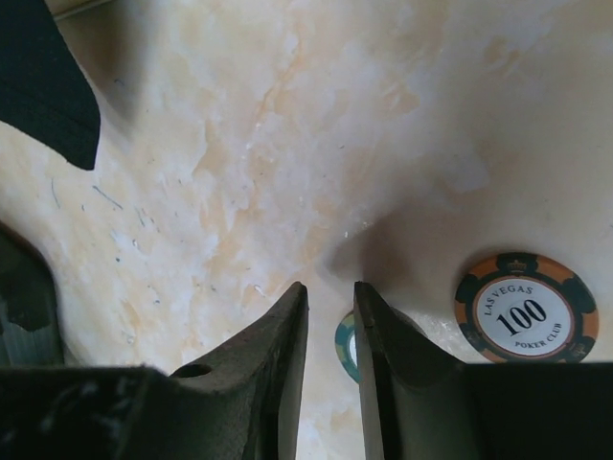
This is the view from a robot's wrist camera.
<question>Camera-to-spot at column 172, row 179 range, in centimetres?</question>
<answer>19.0 cm.</answer>
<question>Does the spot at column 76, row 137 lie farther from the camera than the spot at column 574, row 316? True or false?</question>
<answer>True.</answer>
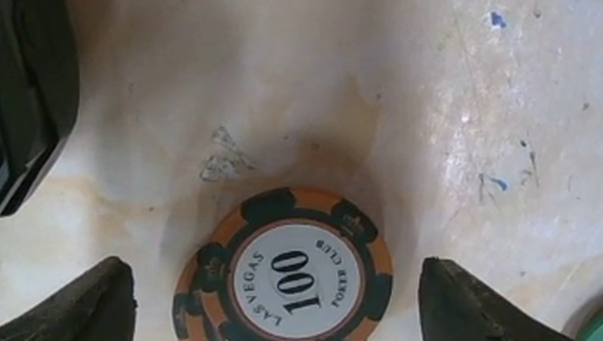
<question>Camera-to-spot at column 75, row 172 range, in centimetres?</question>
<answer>15.7 cm.</answer>
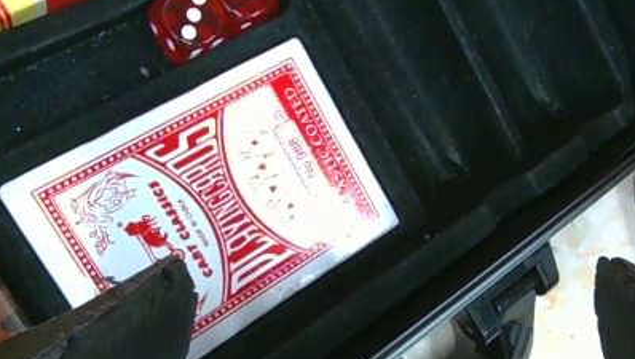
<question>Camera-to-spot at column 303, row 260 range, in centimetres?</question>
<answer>20.3 cm.</answer>
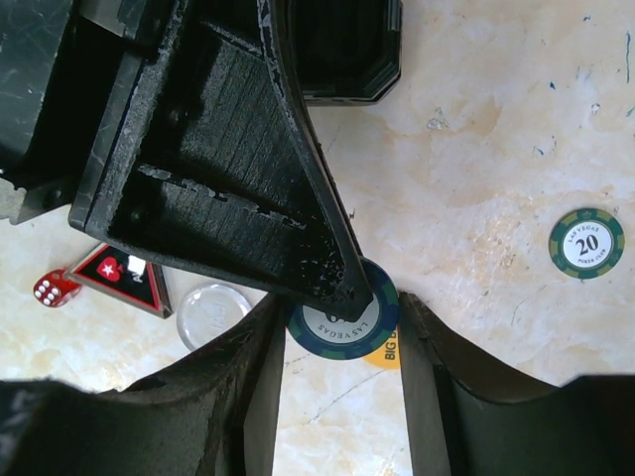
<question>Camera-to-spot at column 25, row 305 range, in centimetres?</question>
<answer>29.9 cm.</answer>
